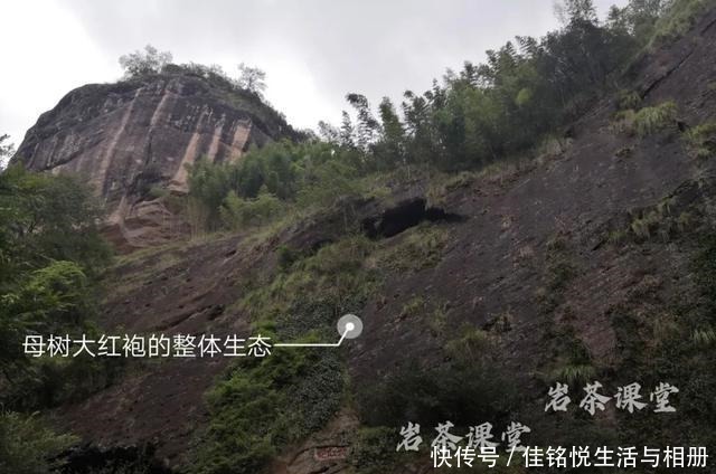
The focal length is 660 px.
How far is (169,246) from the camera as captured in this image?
1171 inches

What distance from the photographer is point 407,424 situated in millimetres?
9844

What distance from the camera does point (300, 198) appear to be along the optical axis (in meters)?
22.3

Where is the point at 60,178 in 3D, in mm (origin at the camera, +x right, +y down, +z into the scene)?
(-11250, -2225, 24844)

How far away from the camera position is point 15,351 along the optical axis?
29.4ft

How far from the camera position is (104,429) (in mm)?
13695

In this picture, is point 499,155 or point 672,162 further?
point 499,155

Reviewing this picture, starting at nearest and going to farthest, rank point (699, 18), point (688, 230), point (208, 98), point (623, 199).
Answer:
1. point (688, 230)
2. point (623, 199)
3. point (699, 18)
4. point (208, 98)

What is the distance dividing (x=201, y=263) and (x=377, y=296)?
33.1 feet

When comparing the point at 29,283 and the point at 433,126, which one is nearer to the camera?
the point at 29,283

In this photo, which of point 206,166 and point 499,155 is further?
point 206,166

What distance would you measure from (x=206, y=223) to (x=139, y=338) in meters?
17.0

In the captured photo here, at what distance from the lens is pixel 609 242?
12.2 metres

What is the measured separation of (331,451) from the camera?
10594 mm

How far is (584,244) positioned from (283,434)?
667cm

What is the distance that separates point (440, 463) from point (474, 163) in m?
13.0

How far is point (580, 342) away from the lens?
33.2ft

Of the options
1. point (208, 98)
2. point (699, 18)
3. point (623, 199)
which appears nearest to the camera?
point (623, 199)

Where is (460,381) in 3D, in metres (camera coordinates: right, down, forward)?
(1.48, 2.10, 9.51)

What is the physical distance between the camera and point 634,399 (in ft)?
28.3

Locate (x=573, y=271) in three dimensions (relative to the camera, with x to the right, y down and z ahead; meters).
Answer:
(3.93, 0.62, 11.98)

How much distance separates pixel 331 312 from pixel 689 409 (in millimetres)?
8800

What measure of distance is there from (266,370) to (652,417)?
7765mm
